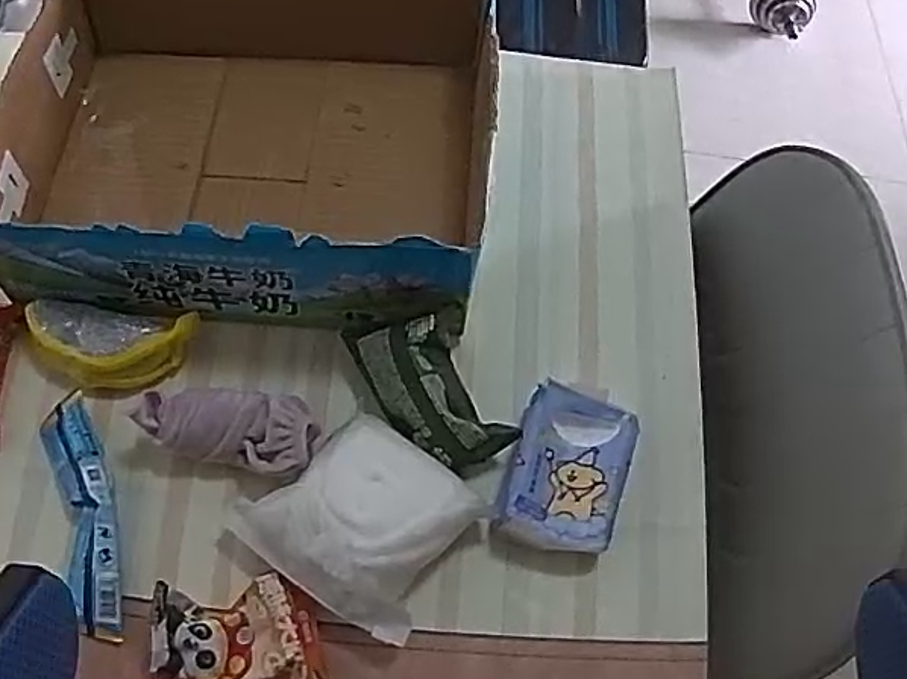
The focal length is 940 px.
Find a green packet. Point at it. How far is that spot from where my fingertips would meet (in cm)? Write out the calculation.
Where the fingertips would meet: pixel (478, 559), depth: about 12.9 cm
Green packet: pixel (422, 394), depth: about 55.2 cm
Forward = object depth - fingertip depth = 55.2 - 12.9 = 42.3 cm
Right of the fingertips: about -2.9 cm
Down from the fingertips: about 1.8 cm
Distance = sqrt(forward^2 + right^2 + down^2) = sqrt(42.3^2 + (-2.9)^2 + 1.8^2) = 42.4 cm
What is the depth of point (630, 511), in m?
0.575
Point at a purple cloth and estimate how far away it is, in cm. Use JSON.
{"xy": [235, 429], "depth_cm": 54.6}
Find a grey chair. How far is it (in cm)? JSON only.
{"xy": [809, 399], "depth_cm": 54.6}
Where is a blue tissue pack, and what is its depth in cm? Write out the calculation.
Pixel: (574, 470)
Edge pixels: (544, 551), (588, 395)
Apparent span = sqrt((588 - 544)^2 + (551 - 395)^2) = 162 px
Physical span: about 10.0 cm
Depth = focal length * physical span / apparent span = 940 * 10.0 / 162 = 58.0 cm
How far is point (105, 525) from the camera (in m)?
0.525
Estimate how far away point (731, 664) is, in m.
0.535
